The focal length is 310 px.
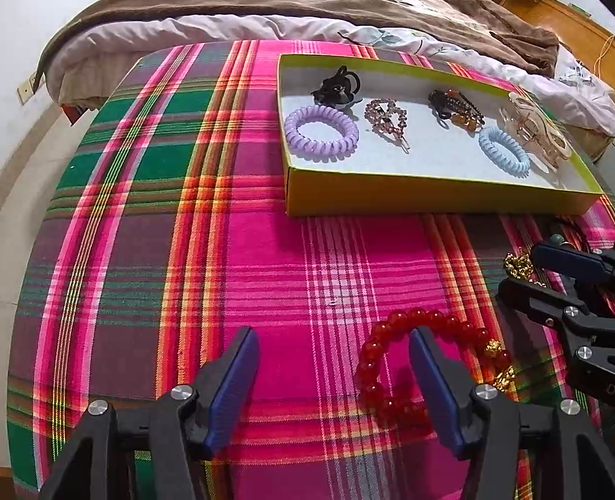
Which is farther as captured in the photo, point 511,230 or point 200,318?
point 511,230

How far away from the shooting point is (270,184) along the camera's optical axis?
0.579ft

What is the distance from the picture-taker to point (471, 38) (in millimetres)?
692

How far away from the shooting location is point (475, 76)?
0.333 meters

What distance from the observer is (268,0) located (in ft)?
1.849

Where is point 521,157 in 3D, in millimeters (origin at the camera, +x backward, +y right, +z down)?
(-221, 194, -87)

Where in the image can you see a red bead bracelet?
[444,326]

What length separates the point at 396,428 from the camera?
0.110 metres

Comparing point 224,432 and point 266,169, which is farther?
point 266,169

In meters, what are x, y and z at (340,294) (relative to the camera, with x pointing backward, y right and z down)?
(-0.143, 0.016, 0.021)

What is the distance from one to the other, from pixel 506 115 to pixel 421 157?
141 millimetres

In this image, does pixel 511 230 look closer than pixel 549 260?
No

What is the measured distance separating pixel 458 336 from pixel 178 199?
0.168 meters

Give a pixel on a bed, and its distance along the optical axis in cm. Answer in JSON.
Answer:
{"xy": [290, 4], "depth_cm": 54.3}

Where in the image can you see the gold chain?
(519, 264)

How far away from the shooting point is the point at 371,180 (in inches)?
5.65

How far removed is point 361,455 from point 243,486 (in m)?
0.050

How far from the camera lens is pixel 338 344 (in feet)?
0.425

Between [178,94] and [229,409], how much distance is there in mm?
250

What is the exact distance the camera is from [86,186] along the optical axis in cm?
16.4
